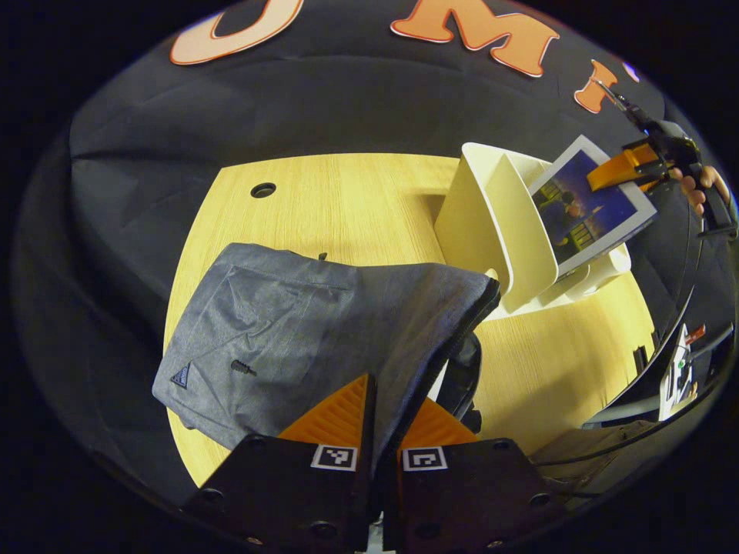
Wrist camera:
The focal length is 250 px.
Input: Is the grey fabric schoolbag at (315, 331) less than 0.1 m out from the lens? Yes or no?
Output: no
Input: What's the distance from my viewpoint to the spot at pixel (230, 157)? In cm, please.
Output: approx. 48.3 cm
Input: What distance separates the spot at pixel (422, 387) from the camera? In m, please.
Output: approx. 0.100 m
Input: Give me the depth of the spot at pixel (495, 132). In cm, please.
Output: approx. 48.8 cm
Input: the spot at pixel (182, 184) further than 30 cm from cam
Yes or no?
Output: yes
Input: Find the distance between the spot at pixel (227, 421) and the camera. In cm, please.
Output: approx. 21.8 cm
